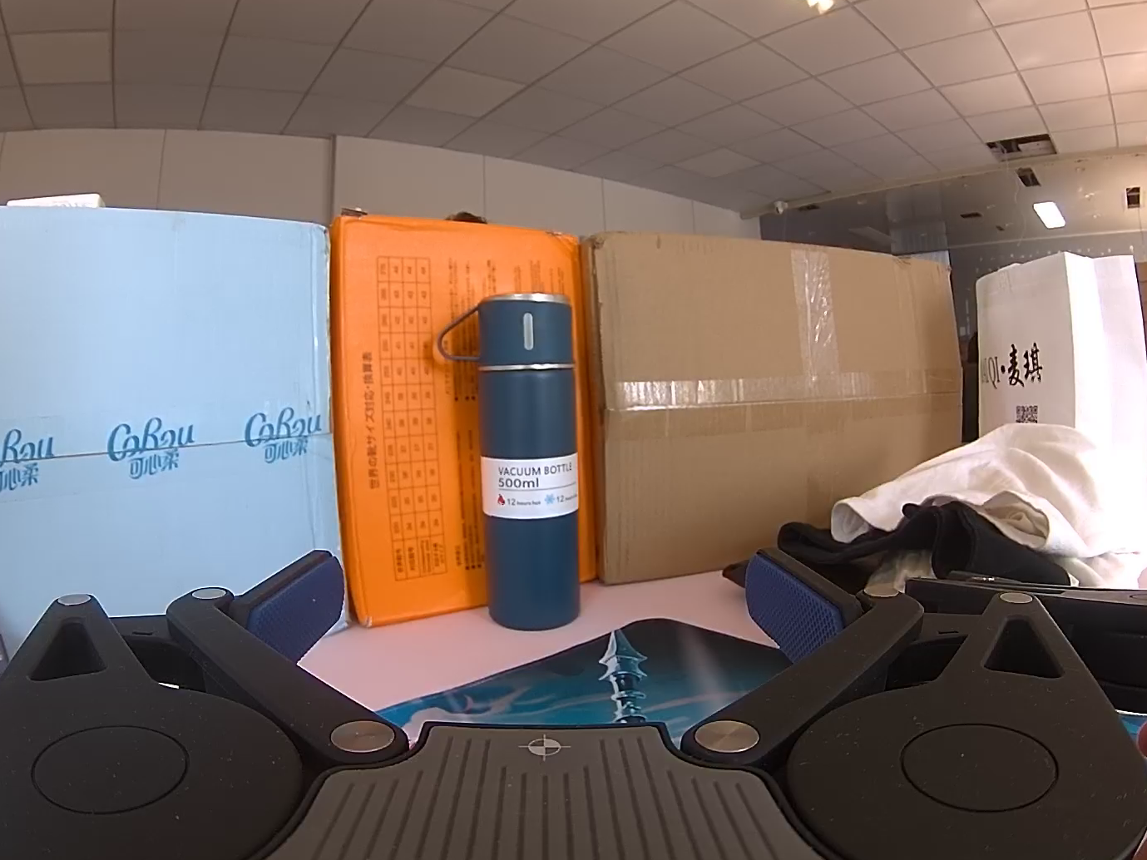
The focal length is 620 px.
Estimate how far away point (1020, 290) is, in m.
0.502
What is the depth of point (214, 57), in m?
2.617
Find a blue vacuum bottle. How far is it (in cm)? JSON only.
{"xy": [531, 464], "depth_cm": 40.5}
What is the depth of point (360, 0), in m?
2.370
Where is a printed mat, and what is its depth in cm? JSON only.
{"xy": [629, 672], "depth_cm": 33.3}
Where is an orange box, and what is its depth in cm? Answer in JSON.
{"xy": [412, 397], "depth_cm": 43.3}
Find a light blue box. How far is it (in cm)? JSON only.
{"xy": [96, 381], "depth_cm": 28.3}
